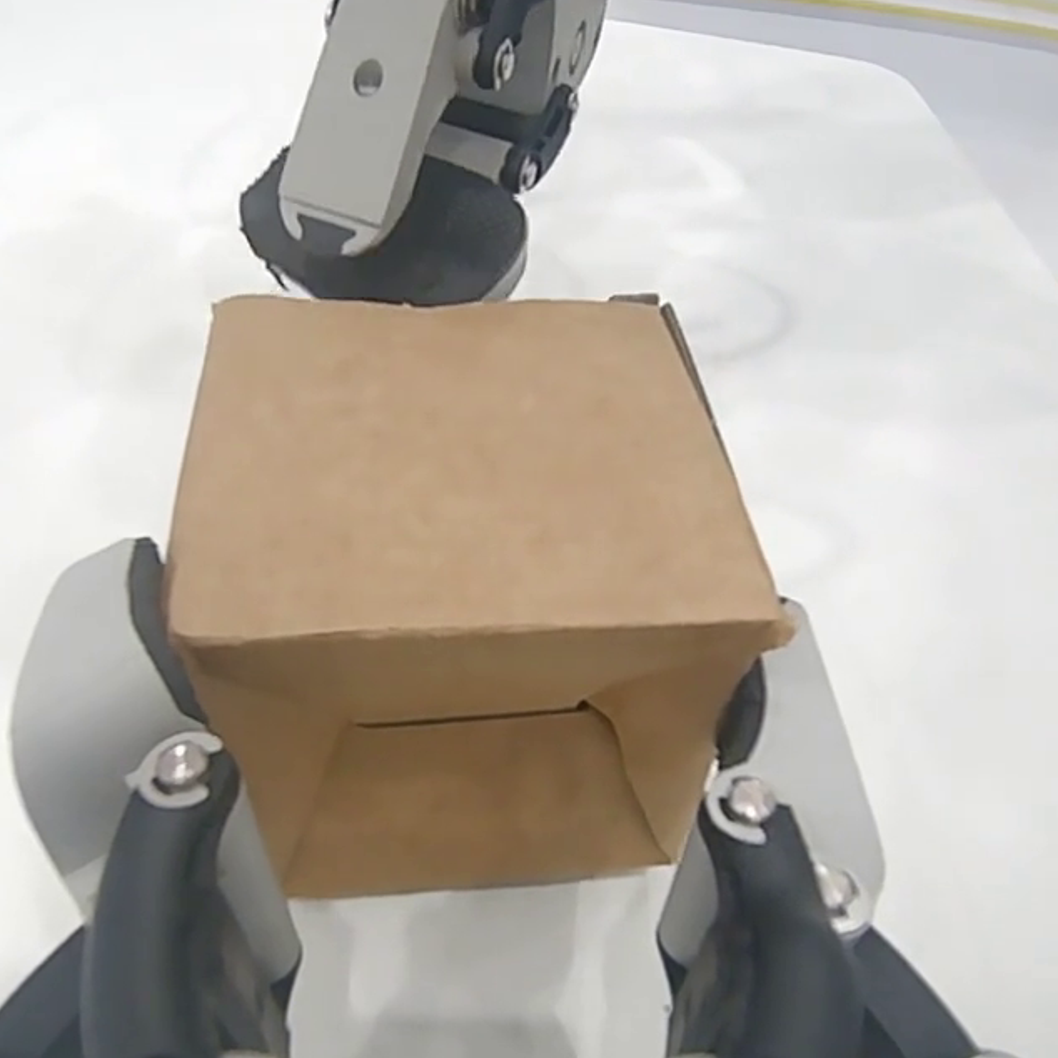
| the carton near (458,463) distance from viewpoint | 11 centimetres |
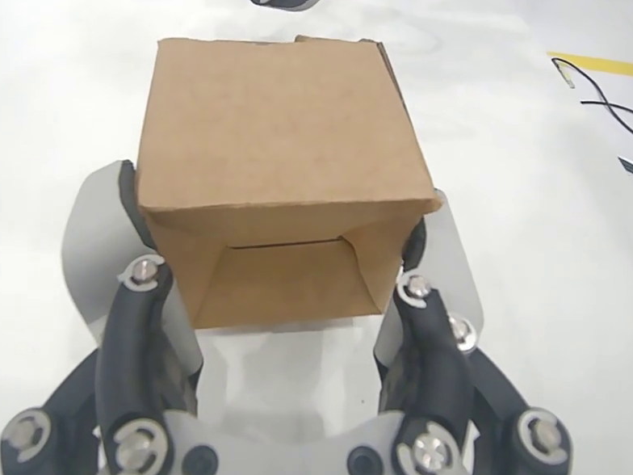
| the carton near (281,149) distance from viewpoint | 10 centimetres |
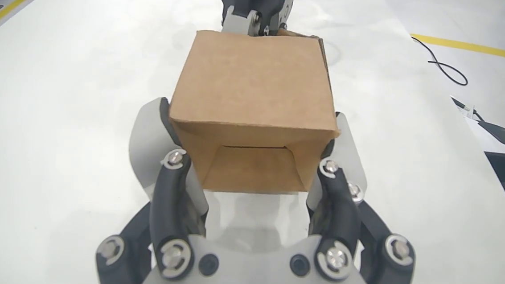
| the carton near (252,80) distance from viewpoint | 11 centimetres |
